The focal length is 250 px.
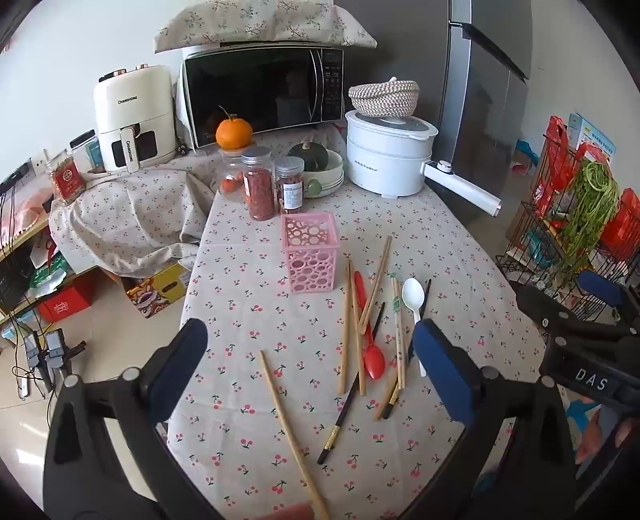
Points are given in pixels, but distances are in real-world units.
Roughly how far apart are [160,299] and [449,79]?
108.0cm

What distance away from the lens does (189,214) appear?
615 millimetres

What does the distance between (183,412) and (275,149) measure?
689 millimetres

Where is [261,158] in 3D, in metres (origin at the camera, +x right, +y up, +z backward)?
(-0.086, 0.169, -0.418)

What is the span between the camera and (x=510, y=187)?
1389mm

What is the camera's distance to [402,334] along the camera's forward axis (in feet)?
1.01

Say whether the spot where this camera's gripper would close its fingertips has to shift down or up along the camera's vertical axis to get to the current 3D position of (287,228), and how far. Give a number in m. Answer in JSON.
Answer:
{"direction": "up", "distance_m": 0.068}

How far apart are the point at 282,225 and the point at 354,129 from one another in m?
0.33

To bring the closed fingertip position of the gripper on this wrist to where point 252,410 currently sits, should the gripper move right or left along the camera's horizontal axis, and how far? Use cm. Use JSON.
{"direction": "left", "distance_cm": 6.7}

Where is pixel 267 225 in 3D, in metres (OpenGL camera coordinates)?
(-0.086, 0.055, -0.500)

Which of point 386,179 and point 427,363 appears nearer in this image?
point 427,363

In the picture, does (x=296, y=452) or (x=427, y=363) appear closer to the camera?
(x=427, y=363)

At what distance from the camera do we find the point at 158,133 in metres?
0.51

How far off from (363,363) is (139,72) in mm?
756

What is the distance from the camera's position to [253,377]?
0.908 ft

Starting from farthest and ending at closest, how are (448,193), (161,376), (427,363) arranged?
(448,193) → (427,363) → (161,376)

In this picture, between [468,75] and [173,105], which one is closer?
[468,75]

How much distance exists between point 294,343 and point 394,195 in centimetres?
42.9

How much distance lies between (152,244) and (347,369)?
0.61 meters

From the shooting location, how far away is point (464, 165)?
0.65 meters

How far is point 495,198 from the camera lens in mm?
407

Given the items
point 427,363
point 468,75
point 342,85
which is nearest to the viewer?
point 427,363

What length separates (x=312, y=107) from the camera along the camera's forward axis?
62.7cm

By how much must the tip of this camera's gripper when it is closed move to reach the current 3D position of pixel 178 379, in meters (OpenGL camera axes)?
(-0.049, -0.014, 0.056)

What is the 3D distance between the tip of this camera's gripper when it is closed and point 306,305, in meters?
0.24

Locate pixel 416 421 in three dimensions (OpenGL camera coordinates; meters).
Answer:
(0.129, -0.204, -0.222)

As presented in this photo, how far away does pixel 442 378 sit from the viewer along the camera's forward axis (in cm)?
7.6
